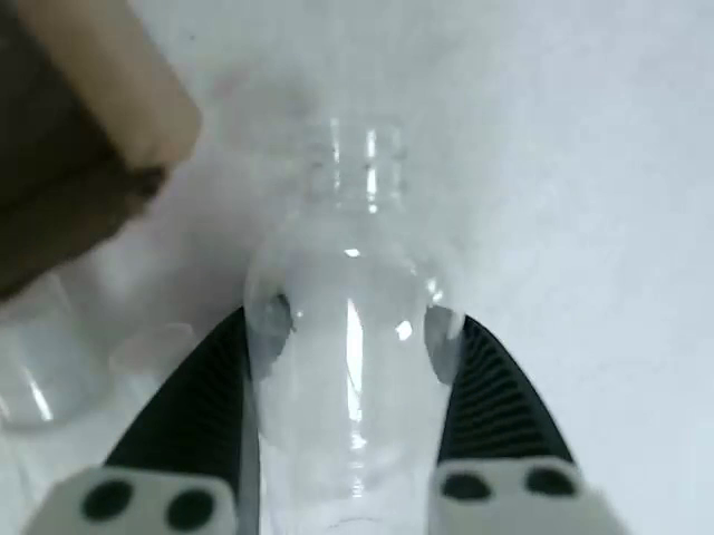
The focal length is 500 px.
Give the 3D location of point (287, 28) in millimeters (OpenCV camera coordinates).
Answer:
(-17, -51, 106)

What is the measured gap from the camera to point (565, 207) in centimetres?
13.2

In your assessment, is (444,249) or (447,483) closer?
(447,483)

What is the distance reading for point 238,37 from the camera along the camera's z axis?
10.6cm

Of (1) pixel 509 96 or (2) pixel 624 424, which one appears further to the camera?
(2) pixel 624 424

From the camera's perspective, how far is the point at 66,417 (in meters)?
0.132

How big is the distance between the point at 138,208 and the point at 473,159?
0.263 feet

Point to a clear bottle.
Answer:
(351, 280)

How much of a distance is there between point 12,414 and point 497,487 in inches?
4.80

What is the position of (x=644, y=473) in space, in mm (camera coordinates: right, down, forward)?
(97, 72, 177)

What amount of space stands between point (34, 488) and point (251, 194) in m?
0.103

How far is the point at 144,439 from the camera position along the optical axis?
0.088m

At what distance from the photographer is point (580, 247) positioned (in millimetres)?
138

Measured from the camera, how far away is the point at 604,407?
0.162 m

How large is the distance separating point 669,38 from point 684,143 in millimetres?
27

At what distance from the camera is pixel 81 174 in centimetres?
11.2

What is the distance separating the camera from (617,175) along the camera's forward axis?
5.16 inches

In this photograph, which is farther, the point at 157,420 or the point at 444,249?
the point at 444,249
